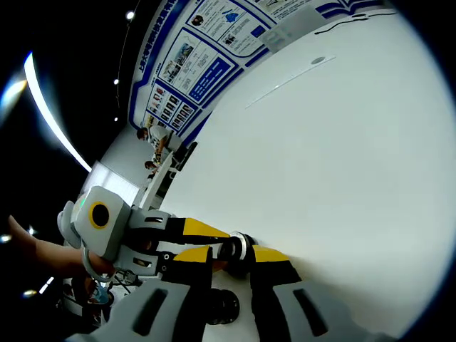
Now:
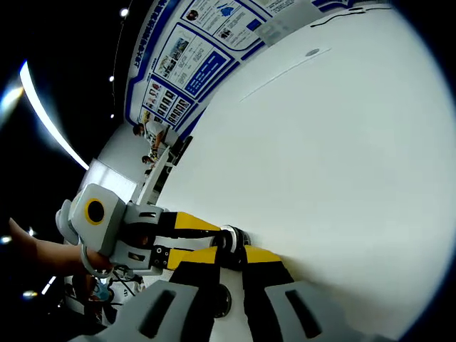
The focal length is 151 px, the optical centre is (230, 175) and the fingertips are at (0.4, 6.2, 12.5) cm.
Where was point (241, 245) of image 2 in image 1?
[250, 248]
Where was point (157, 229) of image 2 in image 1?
[164, 235]
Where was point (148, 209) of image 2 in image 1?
[154, 214]
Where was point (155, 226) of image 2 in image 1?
[162, 232]
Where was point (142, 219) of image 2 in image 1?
[148, 224]
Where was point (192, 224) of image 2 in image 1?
[201, 231]
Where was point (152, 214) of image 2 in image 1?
[159, 219]
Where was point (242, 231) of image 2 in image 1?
[252, 238]
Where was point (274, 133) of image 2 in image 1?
[282, 141]
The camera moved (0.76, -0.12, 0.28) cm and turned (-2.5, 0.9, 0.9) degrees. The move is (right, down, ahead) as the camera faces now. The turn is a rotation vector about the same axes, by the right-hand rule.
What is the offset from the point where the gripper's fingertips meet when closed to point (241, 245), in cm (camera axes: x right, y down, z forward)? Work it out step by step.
Same point in image 1: (250, 248)
Lens distortion: small
Without the rotation = (250, 248) rotated by (2.5, -0.9, -0.9) degrees = (248, 240)
Parallax in x = 248 - 241 = 7 px, too small to triangulate
Estimated depth ≈ 11.7 cm
Right of the camera ≈ 0.9 cm
Down from the camera ≈ 5.9 cm
Offset = (right, down, depth) - fingertips = (0.9, 5.9, 11.7) - (0.4, 6.2, 12.5) = (0.5, -0.3, -0.8) cm
Between the fingers? yes
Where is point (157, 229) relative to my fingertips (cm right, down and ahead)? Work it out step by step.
Same point in image 1: (164, 235)
Lens distortion: too large to triangulate
Estimated depth ≈ 14.0 cm
Right of the camera ≈ -7.8 cm
Down from the camera ≈ 5.7 cm
Offset = (right, down, depth) - fingertips = (-7.8, 5.7, 14.0) - (0.4, 6.2, 12.5) = (-8.2, -0.5, 1.5) cm
Between the fingers? no
